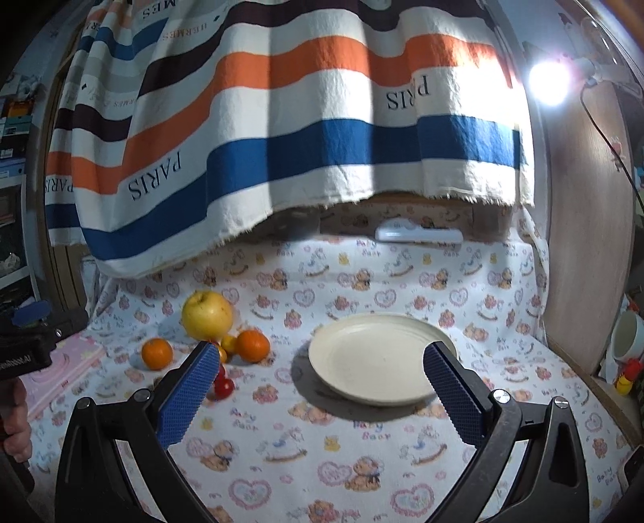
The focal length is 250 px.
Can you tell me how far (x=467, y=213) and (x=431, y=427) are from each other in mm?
420

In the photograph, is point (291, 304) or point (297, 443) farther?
point (291, 304)

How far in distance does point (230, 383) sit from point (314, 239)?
244mm

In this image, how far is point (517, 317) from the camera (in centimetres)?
34.7

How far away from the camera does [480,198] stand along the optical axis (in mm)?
273

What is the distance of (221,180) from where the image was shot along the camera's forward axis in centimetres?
25.8

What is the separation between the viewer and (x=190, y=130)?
0.966ft

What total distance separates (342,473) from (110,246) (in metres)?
0.493

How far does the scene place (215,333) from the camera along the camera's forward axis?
346 mm

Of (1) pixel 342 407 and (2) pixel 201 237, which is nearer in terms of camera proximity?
(1) pixel 342 407

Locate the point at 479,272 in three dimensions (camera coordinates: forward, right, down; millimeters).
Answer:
(360, 268, 1)

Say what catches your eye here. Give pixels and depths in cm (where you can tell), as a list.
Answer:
- bare lamp (549, 82)
- plate (382, 357): 31.1 cm
- teddy-bear cloth (281, 434): 20.3 cm

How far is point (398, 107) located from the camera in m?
0.335

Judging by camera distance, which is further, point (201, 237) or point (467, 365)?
point (201, 237)

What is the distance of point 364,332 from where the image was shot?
1.211 ft

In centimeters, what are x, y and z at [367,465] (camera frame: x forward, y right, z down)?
(16.4, 3.9, 16.9)

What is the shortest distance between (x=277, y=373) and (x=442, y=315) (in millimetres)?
281

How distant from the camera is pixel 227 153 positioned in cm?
25.1
